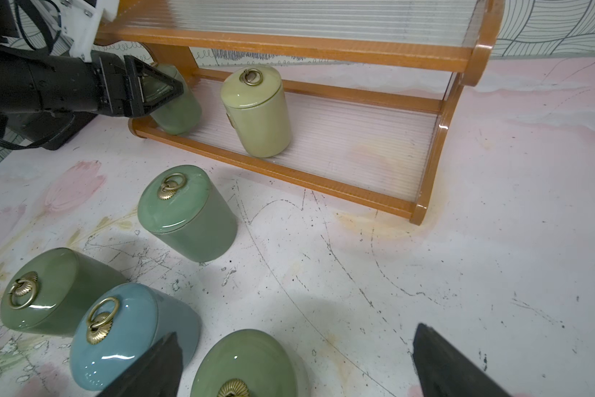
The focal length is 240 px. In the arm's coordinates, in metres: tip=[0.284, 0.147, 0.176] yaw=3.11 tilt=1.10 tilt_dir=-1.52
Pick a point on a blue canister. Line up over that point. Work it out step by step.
Blue canister: at (134, 314)
Where the gripper would land: (325, 373)
Offset right in the picture ≈ -0.146 m
Offset up in the picture ≈ 0.032 m
Picture right, in the arm's axes = (cos(yaw), sin(yaw)) = (cos(3.11), sin(3.11)) = (-1.000, 0.032)
Picture up, in the arm's axes = (-sin(yaw), cos(yaw)) = (-0.032, -1.000)
Move = offset right × picture right + offset up × picture up = -0.146 × (-1.000, 0.032) + 0.032 × (-0.032, -1.000) = (0.145, -0.037) m
New position = tip + move = (0.284, 0.147) + (0.145, -0.037) = (0.429, 0.110) m
Length of the move = √(0.145² + (-0.037)²) = 0.150 m
Lined up to begin with (within 0.02 m)? 0.150 ≥ 0.02, so no
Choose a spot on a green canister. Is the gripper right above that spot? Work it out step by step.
Green canister: at (254, 101)
Where the gripper would land: (325, 373)
Offset right in the picture ≈ -0.061 m
Offset up in the picture ≈ 0.243 m
Picture right, in the arm's axes = (cos(yaw), sin(yaw)) = (cos(3.11), sin(3.11)) = (-1.000, 0.032)
Picture up, in the arm's axes = (-sin(yaw), cos(yaw)) = (-0.032, -1.000)
Move = offset right × picture right + offset up × picture up = -0.061 × (-1.000, 0.032) + 0.243 × (-0.032, -1.000) = (0.053, -0.245) m
New position = tip + move = (0.284, 0.147) + (0.053, -0.245) = (0.337, -0.098) m
Length of the move = √(0.053² + (-0.245)²) = 0.251 m
Lined up (within 0.02 m)? 0.251 ≥ 0.02, so no
